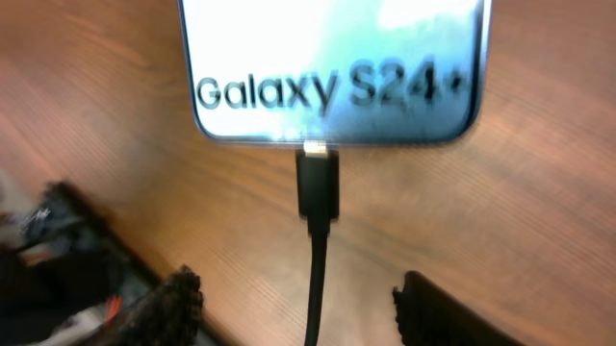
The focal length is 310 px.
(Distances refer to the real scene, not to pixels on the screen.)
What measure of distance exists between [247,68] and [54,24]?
515 mm

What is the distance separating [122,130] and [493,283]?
425 millimetres

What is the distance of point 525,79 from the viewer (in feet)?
0.794

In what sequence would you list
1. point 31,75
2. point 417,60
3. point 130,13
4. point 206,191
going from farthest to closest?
1. point 31,75
2. point 130,13
3. point 206,191
4. point 417,60

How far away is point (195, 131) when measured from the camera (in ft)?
1.138

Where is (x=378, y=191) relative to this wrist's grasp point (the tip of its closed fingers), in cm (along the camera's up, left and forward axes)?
(1.7, -6.6, 18.5)

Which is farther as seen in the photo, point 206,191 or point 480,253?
point 206,191

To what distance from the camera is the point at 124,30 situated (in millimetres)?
384

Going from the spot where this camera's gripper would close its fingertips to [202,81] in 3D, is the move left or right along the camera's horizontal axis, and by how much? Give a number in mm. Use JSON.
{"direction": "left", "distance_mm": 27}

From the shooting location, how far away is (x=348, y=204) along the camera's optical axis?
11.35 inches

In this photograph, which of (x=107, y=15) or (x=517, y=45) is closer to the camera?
(x=517, y=45)

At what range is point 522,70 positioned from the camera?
0.243 meters

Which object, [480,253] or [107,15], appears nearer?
[480,253]

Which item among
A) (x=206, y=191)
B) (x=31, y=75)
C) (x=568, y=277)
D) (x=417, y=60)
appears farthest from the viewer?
(x=31, y=75)

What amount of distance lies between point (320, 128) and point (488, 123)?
22.9cm

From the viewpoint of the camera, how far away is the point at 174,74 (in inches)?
14.07

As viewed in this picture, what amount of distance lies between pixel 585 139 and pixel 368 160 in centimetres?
16.1

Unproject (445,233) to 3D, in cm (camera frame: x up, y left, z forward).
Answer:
(-5.2, -11.8, 26.1)

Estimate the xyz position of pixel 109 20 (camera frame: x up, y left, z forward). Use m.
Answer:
(0.192, 0.249, 0.393)

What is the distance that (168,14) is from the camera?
0.360 metres

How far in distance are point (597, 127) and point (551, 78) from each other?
48 millimetres

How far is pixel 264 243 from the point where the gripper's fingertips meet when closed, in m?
0.230

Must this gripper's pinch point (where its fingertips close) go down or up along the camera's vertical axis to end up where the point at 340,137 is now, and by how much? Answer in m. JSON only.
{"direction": "up", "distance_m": 0.043}

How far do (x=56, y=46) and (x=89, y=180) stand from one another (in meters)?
0.195

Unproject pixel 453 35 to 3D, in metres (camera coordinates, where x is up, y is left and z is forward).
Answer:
(0.028, -0.030, 0.063)

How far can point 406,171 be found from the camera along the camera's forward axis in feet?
0.891

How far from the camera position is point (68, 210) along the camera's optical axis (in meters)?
0.387
